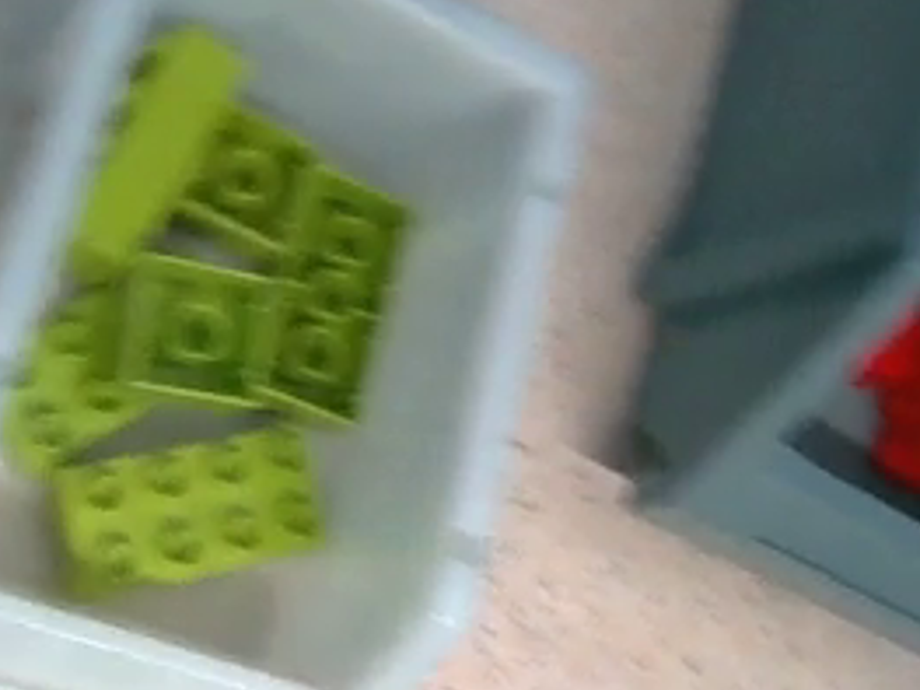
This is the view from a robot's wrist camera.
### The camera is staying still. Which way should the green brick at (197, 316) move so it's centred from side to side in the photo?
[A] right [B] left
[A] right

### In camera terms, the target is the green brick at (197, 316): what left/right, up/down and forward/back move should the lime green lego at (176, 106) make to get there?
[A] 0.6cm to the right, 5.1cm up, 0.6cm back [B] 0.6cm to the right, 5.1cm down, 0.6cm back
[B] 0.6cm to the right, 5.1cm down, 0.6cm back

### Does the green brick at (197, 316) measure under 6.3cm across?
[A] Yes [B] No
[A] Yes

